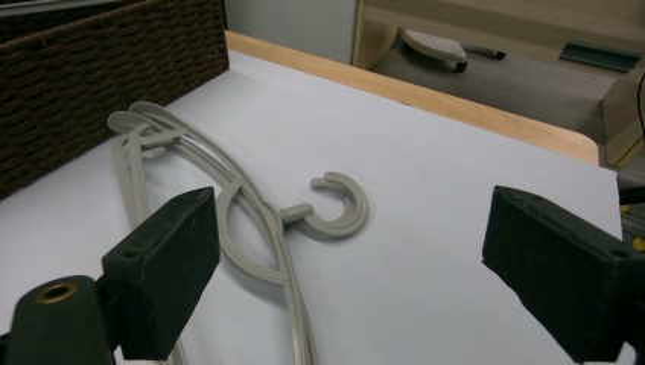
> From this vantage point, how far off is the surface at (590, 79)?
Approximately 179.3 centimeters
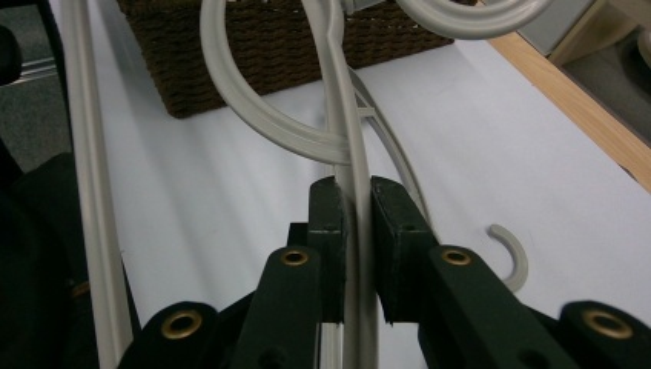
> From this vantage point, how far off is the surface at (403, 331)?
Approximately 26.0 centimeters
